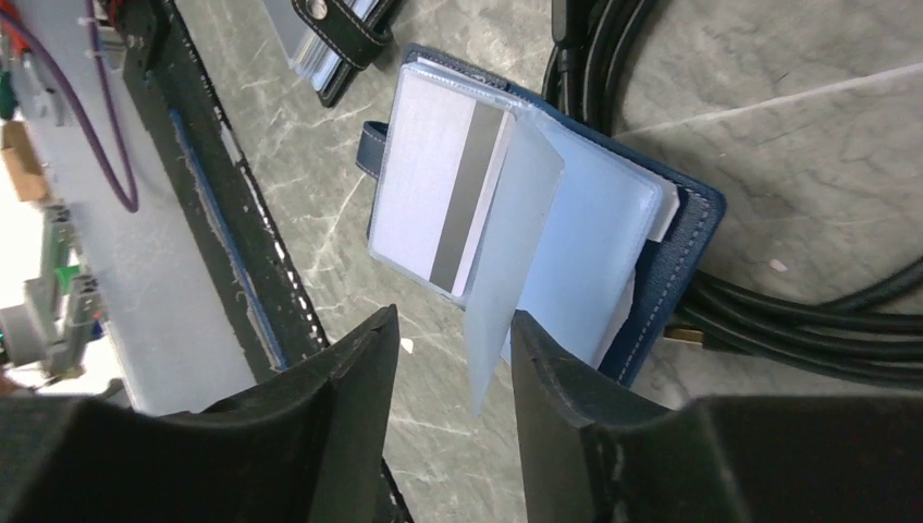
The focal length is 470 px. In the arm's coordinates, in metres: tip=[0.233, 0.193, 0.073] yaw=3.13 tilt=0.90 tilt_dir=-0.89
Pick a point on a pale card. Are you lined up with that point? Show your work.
Pale card: pixel (435, 174)
Where the gripper would land if it went straight down: (498, 299)
Offset right in the image ≈ -0.049 m
Offset up in the image ≈ 0.041 m
Image right, in the arm's axes = (cos(yaw), sin(yaw)) = (cos(3.13), sin(3.13)) = (-1.000, 0.012)
Image up, in the arm's axes = (-sin(yaw), cos(yaw)) = (-0.012, -1.000)
Move = offset right × image right + offset up × image up = -0.049 × (-1.000, 0.012) + 0.041 × (-0.012, -1.000) = (0.049, -0.042) m
Goal = tip + move = (0.233, 0.193) + (0.049, -0.042) = (0.282, 0.151) m
Distance to move = √(0.049² + (-0.042)²) = 0.065 m
Lined up (within 0.02 m)? 0.065 ≥ 0.02, so no
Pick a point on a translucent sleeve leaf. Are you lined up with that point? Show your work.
Translucent sleeve leaf: pixel (512, 218)
Where the gripper would land if it went straight down: (498, 299)
Offset right in the image ≈ 0.005 m
Offset up in the image ≈ 0.029 m
Image right, in the arm's axes = (cos(yaw), sin(yaw)) = (cos(3.13), sin(3.13)) = (-1.000, 0.012)
Image up, in the arm's axes = (-sin(yaw), cos(yaw)) = (-0.012, -1.000)
Move = offset right × image right + offset up × image up = 0.005 × (-1.000, 0.012) + 0.029 × (-0.012, -1.000) = (-0.005, -0.029) m
Goal = tip + move = (0.233, 0.193) + (-0.005, -0.029) = (0.228, 0.164) m
Distance to move = √((-0.005)² + (-0.029)²) = 0.029 m
Lined up (within 0.02 m)? 0.029 ≥ 0.02, so no
